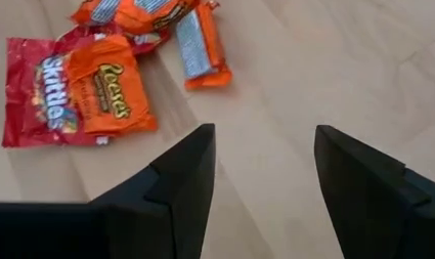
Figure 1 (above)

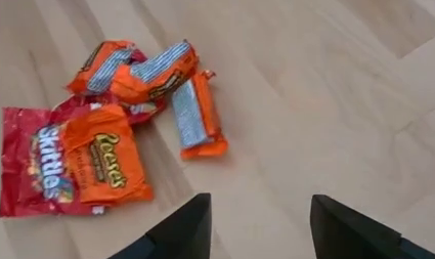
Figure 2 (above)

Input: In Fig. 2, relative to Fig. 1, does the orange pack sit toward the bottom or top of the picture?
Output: bottom
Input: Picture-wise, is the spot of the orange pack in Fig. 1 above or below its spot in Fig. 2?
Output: above
